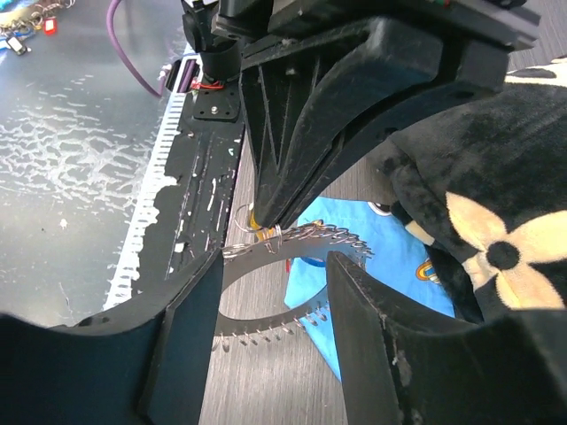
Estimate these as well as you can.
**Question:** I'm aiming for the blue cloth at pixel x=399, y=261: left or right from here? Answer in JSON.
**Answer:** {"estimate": "right"}

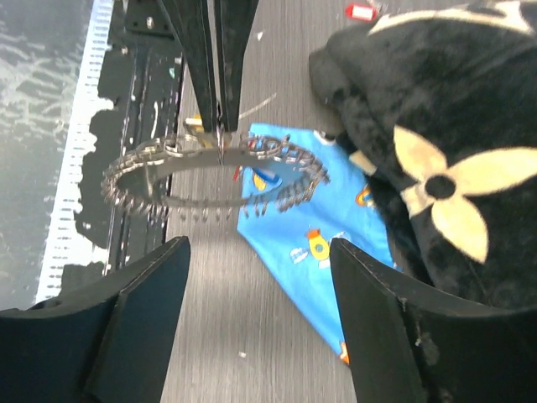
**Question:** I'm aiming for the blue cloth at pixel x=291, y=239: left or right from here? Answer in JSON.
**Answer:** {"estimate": "right"}

